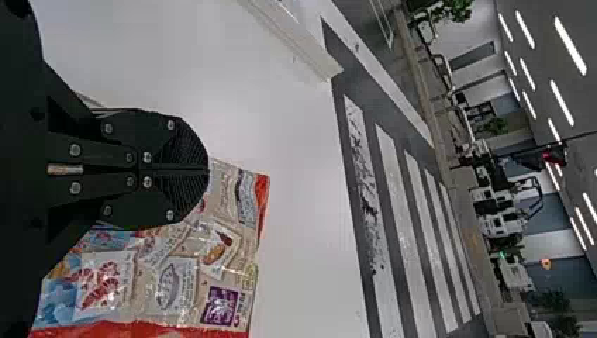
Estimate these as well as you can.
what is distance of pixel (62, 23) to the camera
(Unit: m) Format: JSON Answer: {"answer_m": 0.254}
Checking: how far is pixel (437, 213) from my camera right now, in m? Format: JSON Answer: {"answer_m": 4.663}
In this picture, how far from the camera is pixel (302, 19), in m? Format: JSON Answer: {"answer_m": 0.688}
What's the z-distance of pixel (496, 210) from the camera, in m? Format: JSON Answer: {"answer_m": 7.930}
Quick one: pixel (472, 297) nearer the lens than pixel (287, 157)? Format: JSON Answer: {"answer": false}
